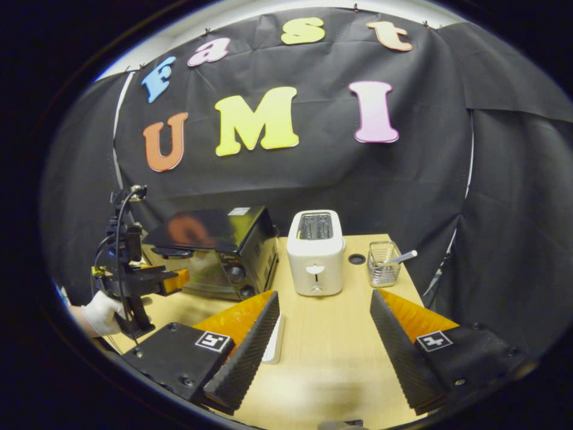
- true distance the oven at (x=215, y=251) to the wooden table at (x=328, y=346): 30.0 centimetres
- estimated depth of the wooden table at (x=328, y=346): 27.5 centimetres
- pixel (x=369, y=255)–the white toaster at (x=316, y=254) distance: 16.2 centimetres
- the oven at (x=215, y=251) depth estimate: 34.4 centimetres
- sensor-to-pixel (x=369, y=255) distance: 42.9 centimetres
